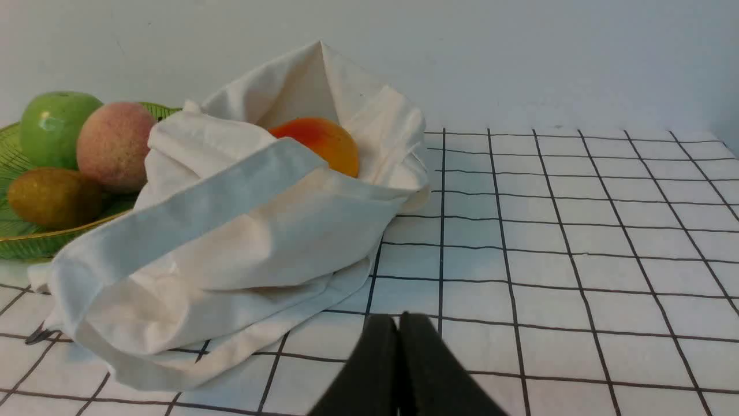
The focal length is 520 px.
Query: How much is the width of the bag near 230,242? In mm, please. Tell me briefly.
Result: The real width of the bag near 230,242 is roughly 154 mm.
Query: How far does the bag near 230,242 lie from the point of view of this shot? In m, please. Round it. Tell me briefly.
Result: The distance between the lens and the bag near 230,242 is 0.30 m.
